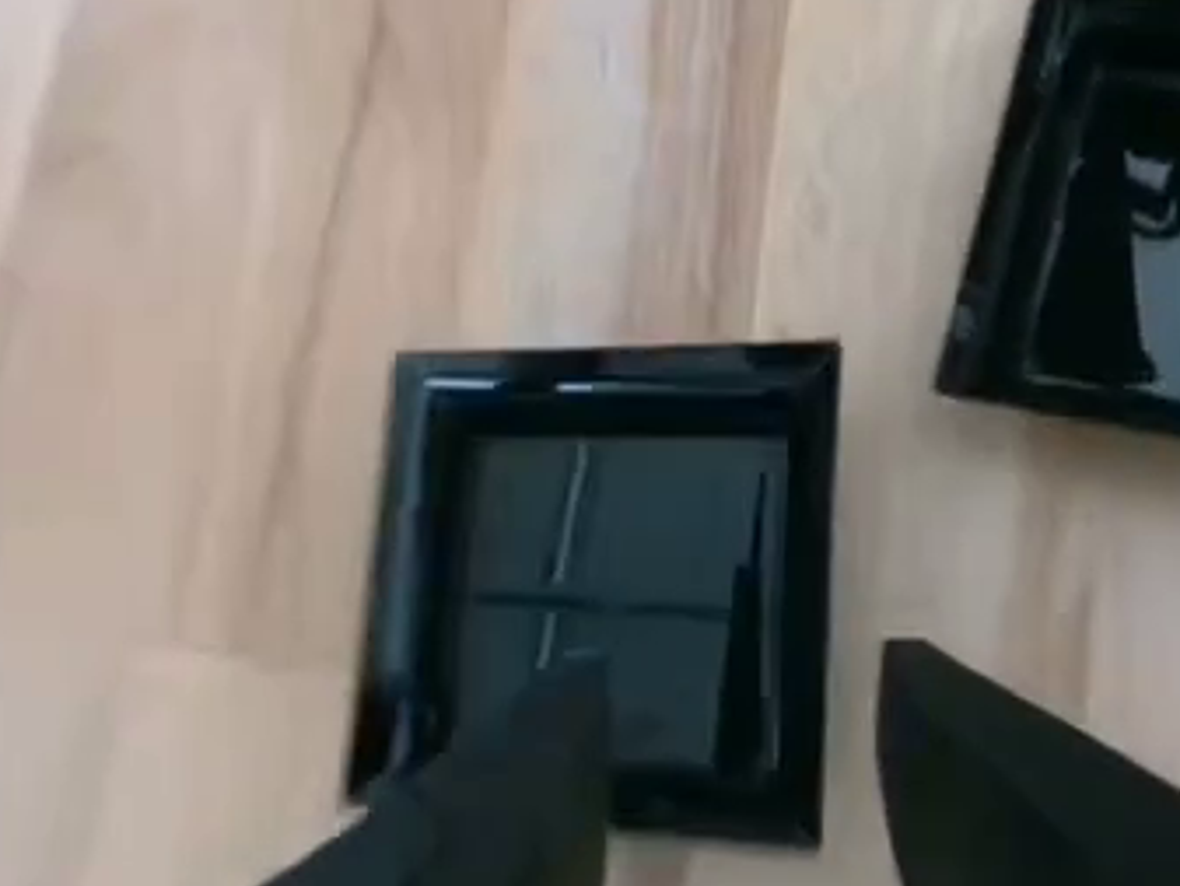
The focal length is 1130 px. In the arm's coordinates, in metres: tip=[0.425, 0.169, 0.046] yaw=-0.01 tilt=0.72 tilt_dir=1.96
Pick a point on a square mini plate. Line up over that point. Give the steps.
Square mini plate: pixel (607, 474)
Going straight down, the gripper lands at: (801, 720)
Offset right in the image ≈ -0.024 m
Offset up in the image ≈ 0.034 m
Image right, in the arm's axes = (cos(yaw), sin(yaw)) = (cos(-0.01), sin(-0.01)) = (1.000, -0.010)
Image up, in the arm's axes = (-sin(yaw), cos(yaw)) = (0.010, 1.000)
Move = offset right × image right + offset up × image up = -0.024 × (1.000, -0.010) + 0.034 × (0.010, 1.000) = (-0.024, 0.034) m
Target = tip + move = (0.425, 0.169) + (-0.024, 0.034) = (0.401, 0.203) m
Distance to move = √((-0.024)² + 0.034²) = 0.042 m
Lined up before moving (within 0.02 m)? 0.042 ≥ 0.02, so no
